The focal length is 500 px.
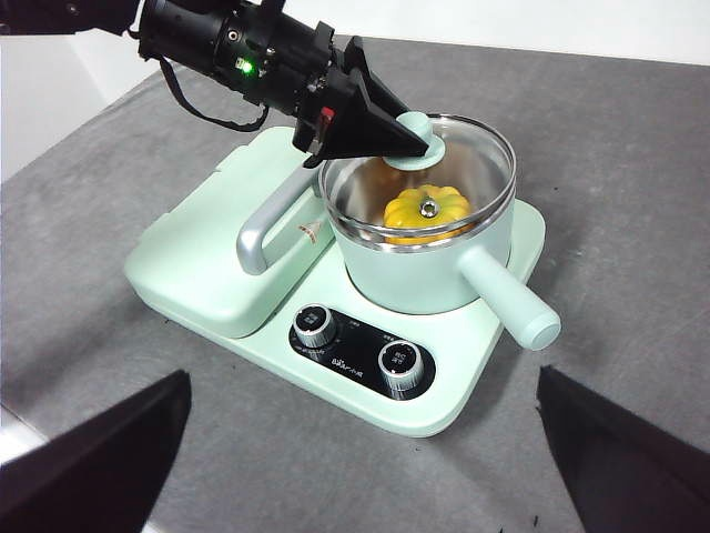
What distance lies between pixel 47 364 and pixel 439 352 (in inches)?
16.74

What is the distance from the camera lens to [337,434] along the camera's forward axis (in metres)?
0.425

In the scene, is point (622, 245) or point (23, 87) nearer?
point (622, 245)

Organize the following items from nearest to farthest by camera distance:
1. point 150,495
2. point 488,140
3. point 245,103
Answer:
1. point 150,495
2. point 488,140
3. point 245,103

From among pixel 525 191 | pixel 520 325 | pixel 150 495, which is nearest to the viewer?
pixel 150 495

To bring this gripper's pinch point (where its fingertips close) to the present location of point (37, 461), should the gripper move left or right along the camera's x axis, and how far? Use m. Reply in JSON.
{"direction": "left", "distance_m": 0.054}

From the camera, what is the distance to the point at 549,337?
1.084 feet

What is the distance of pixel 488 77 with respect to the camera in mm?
731

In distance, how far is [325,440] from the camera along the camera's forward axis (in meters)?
0.424

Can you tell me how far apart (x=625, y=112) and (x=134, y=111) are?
76.7 cm

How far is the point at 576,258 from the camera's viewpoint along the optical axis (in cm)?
49.5

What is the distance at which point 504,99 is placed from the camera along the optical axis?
68.8cm

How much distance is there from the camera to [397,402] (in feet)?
1.220

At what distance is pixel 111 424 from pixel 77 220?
703 millimetres

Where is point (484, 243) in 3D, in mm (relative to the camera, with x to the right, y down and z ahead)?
(90, -16, 373)

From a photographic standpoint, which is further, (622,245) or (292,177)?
(622,245)

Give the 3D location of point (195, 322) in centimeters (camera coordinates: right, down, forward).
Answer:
(-15.2, 5.2, 45.4)

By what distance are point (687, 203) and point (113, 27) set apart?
531 millimetres

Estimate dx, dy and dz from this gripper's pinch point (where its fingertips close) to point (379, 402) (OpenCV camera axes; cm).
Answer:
(1.1, 7.4, 25.2)

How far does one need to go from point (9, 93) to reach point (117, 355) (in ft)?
3.682

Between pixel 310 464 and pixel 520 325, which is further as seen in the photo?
pixel 310 464

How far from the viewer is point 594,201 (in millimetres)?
538

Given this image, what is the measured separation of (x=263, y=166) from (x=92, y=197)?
0.336 m

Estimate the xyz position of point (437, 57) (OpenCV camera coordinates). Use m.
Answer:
(0.117, -0.330, 0.797)

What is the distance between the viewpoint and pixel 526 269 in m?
0.436

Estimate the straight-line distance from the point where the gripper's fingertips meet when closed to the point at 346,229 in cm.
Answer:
27.0

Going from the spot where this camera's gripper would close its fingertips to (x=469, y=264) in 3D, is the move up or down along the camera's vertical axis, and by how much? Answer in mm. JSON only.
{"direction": "up", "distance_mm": 30}
